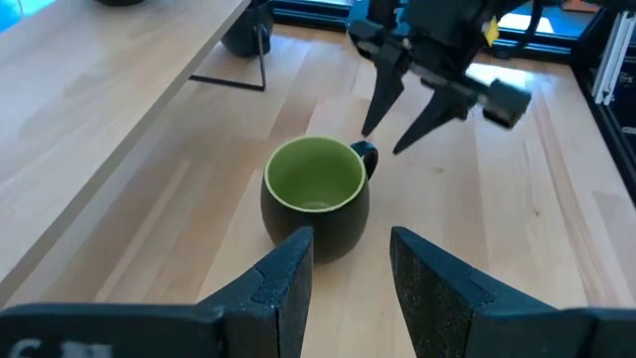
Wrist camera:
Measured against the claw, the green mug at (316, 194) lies left.
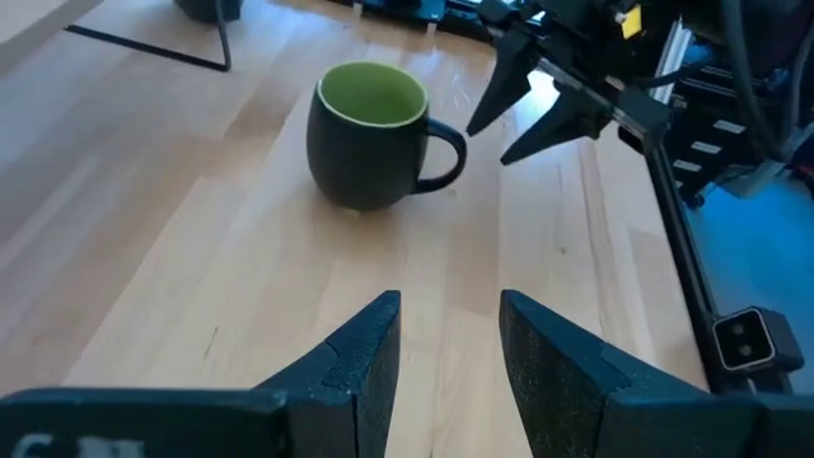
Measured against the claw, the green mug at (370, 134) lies left.
